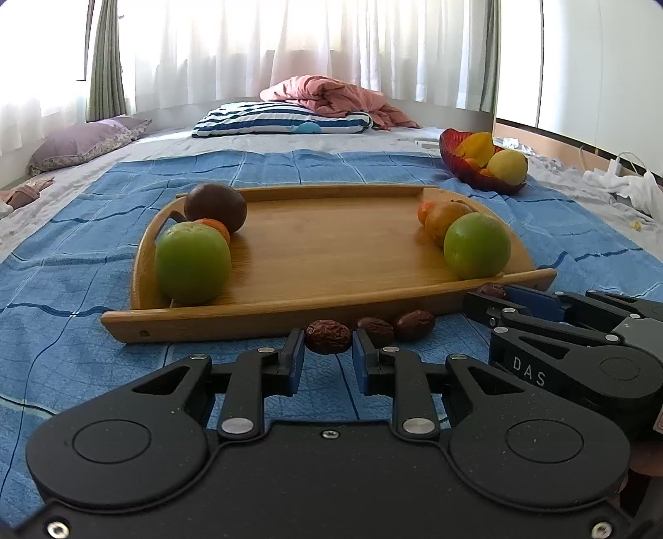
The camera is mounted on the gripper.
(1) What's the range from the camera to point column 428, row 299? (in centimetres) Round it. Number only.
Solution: 21
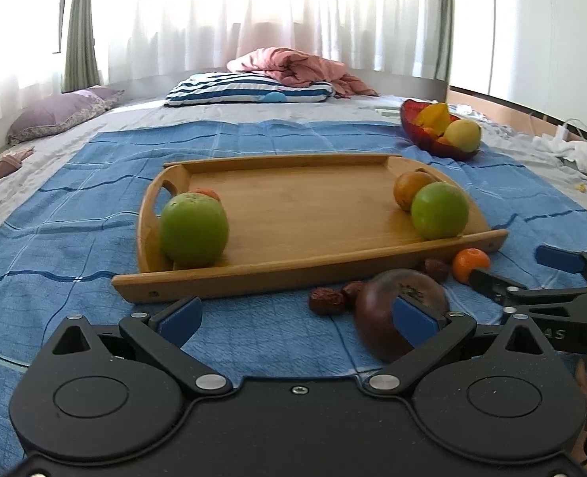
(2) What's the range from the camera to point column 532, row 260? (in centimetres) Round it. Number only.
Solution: 25
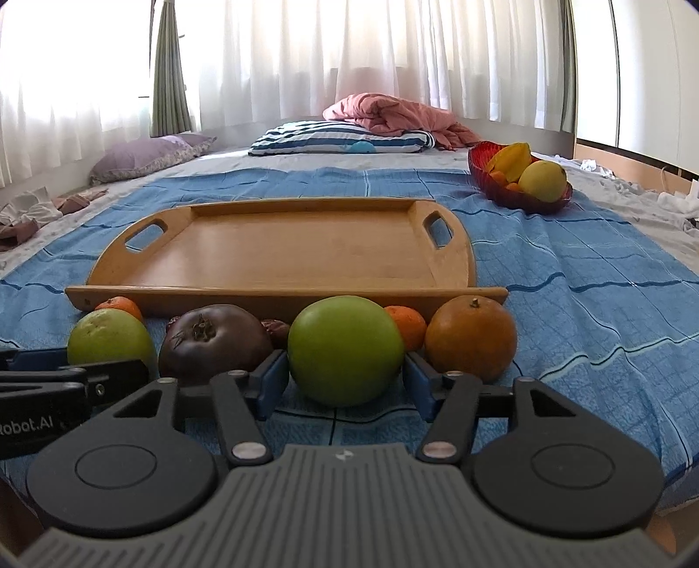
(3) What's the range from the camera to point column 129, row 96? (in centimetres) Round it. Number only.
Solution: 125
